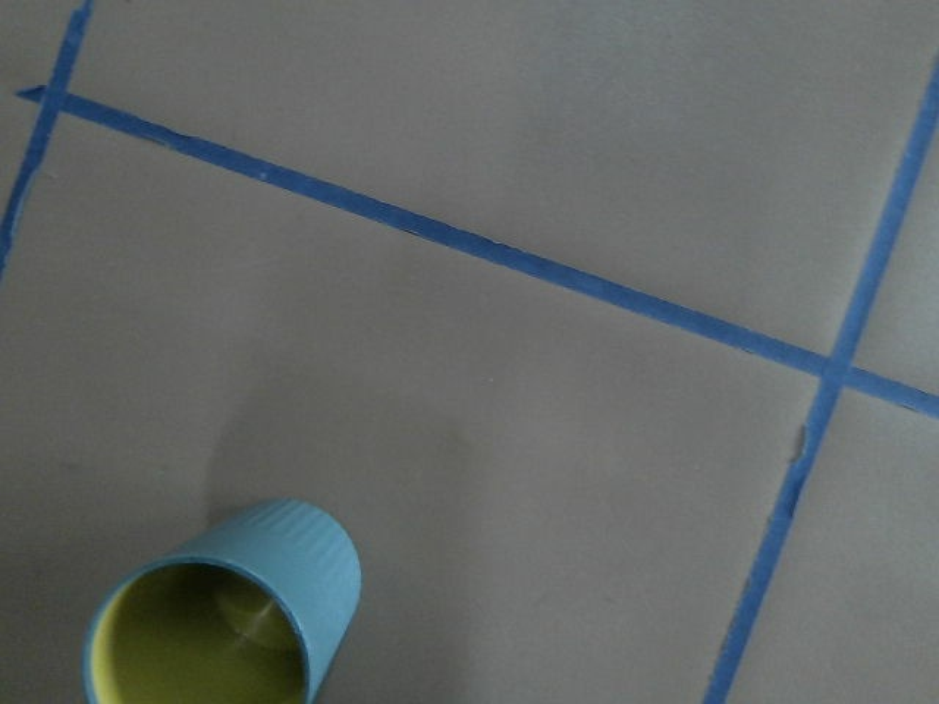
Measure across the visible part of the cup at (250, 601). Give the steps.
Real size ~ 10.1 cm
Endpoints: (104, 601), (357, 601)
Size in the image = 357 - 104 = 253 px
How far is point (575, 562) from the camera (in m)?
0.32
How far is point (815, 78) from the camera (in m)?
0.31
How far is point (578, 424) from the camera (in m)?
0.32
